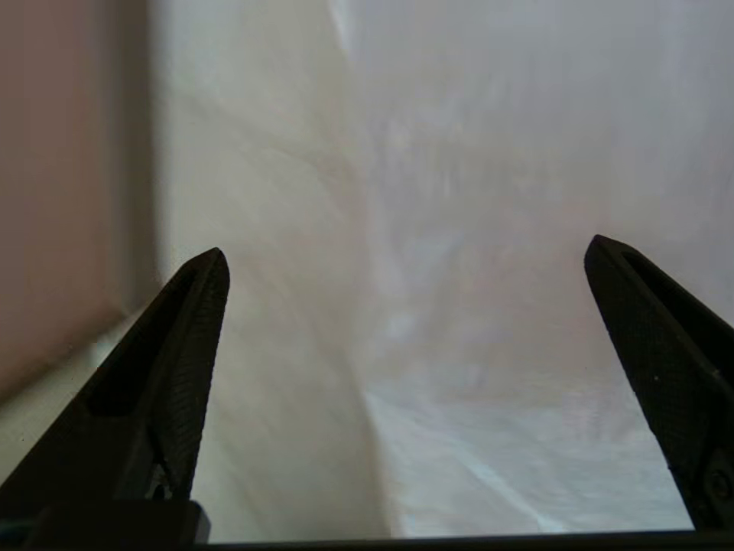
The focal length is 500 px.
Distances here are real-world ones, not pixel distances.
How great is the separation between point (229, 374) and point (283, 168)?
229 millimetres

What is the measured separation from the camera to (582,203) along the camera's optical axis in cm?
25.0

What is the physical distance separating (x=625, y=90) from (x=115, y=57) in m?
0.275

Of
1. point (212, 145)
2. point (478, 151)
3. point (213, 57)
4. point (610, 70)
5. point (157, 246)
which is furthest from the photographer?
point (157, 246)

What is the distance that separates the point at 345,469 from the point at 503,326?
0.238m

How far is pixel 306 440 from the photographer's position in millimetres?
465

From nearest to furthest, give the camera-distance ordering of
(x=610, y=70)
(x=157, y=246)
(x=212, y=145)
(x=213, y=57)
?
1. (x=610, y=70)
2. (x=213, y=57)
3. (x=212, y=145)
4. (x=157, y=246)

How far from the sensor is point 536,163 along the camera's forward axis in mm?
242

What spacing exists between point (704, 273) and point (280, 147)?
23.7cm

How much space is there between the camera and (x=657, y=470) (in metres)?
0.323

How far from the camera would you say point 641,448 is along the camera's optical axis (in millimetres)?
320

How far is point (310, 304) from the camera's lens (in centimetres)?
36.4

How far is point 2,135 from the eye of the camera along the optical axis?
0.844ft

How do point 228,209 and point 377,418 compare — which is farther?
point 377,418

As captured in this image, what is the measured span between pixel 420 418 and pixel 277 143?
23.3cm

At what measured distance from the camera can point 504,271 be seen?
293 mm

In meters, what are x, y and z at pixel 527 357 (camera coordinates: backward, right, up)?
(-0.321, 0.103, -0.052)

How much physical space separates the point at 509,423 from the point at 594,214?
0.564 ft

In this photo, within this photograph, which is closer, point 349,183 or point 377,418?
point 349,183

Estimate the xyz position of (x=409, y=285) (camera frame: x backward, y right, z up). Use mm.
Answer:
(-326, 27, -6)

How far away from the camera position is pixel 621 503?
35.0 centimetres

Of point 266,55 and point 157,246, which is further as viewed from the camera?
point 157,246

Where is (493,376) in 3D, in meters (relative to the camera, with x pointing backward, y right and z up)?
(-0.340, 0.086, -0.069)
